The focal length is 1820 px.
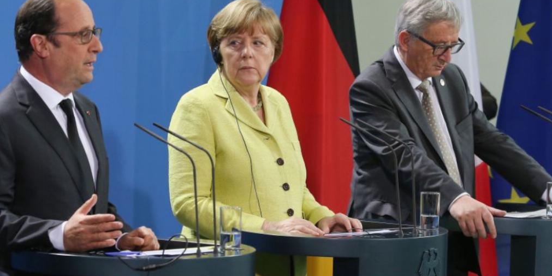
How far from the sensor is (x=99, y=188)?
530 centimetres

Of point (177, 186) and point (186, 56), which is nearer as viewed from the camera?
point (177, 186)

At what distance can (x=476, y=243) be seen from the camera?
700cm

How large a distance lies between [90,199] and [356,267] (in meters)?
0.96

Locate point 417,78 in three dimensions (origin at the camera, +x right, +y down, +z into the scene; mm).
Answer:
(557, -232, 7182)

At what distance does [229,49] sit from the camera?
20.9ft

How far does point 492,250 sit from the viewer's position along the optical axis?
965cm

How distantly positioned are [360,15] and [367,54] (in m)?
0.24

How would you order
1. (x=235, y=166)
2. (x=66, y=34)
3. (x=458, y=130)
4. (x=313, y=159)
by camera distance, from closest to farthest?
(x=66, y=34) → (x=235, y=166) → (x=458, y=130) → (x=313, y=159)

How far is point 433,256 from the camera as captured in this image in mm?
5633

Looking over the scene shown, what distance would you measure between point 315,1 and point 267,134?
8.97ft

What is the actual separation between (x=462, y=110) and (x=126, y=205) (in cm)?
153

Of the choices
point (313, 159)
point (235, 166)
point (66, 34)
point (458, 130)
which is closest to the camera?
point (66, 34)

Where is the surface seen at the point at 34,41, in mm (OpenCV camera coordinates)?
(-685, -274, 5159)

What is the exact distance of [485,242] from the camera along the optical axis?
958cm

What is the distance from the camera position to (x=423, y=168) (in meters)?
6.66

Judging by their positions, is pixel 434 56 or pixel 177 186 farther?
pixel 434 56

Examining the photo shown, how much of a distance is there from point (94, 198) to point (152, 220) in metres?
3.44

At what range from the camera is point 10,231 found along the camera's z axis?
4.63m

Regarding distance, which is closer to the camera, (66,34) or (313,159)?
(66,34)

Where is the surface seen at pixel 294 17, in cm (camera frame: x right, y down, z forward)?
(9, -60, 904)

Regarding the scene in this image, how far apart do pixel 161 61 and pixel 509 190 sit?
2.70m

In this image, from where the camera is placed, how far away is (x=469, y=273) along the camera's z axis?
9657mm
